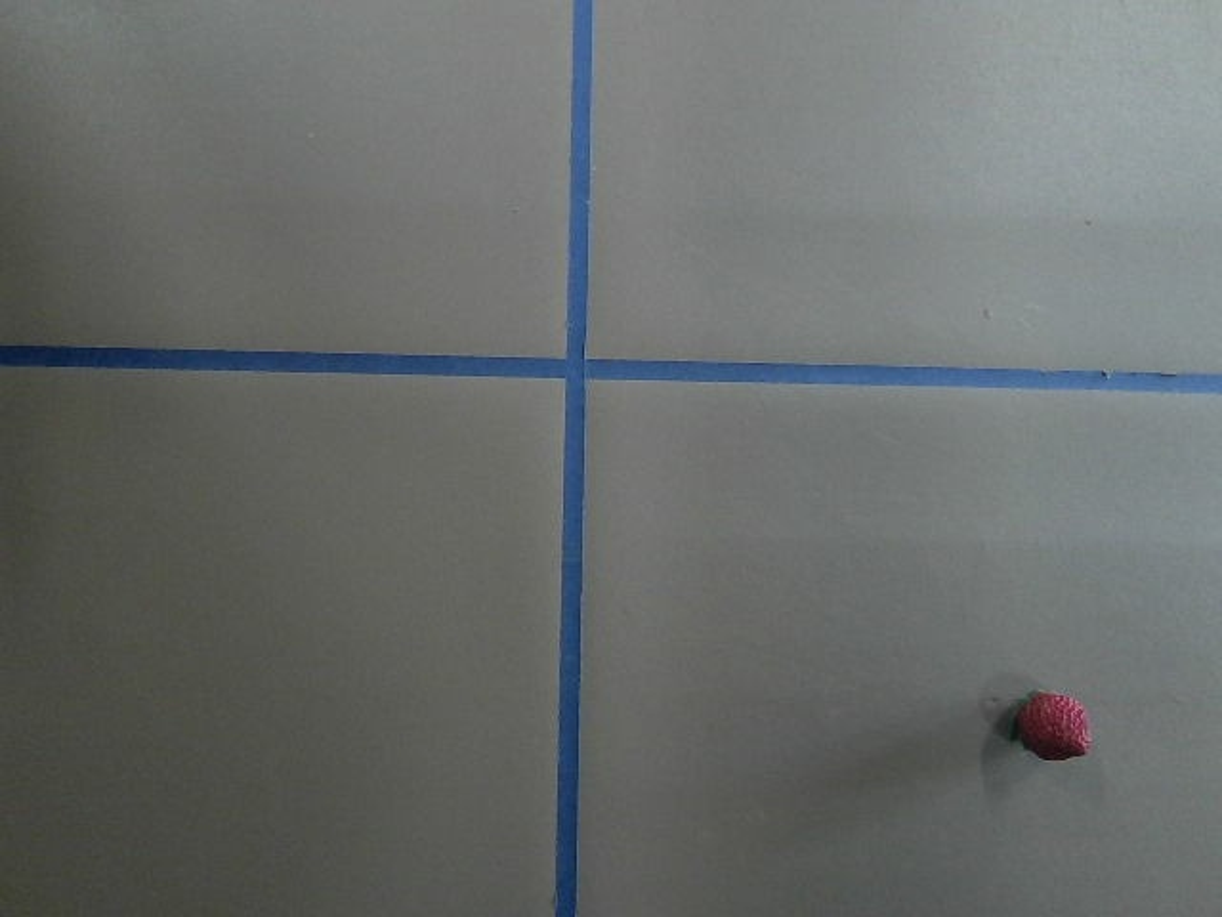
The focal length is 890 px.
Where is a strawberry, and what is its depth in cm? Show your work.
Pixel: (1054, 725)
Endpoints: (1053, 694), (1053, 759)
Span in pixels = 759 - 694 = 65 px
Physical span ≈ 2.9 cm
Distance = focal length × physical span / span in pixels = 890 × 2.9 / 65 = 39.7 cm
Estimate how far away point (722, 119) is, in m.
0.448
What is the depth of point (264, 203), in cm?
43.6
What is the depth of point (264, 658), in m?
0.422
